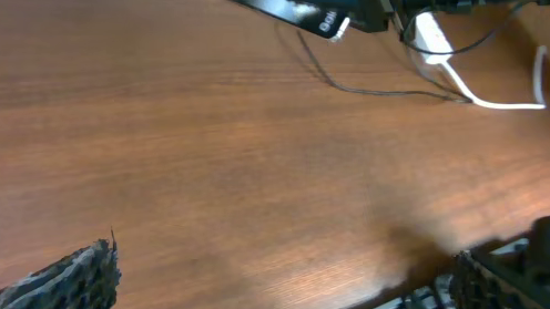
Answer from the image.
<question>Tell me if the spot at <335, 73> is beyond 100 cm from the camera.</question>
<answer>Nope</answer>
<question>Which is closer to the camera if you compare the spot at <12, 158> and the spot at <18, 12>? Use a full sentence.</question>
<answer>Of the spot at <12, 158> and the spot at <18, 12>, the lower depth value goes to the spot at <12, 158>.</answer>
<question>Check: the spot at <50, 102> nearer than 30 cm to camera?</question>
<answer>Nope</answer>
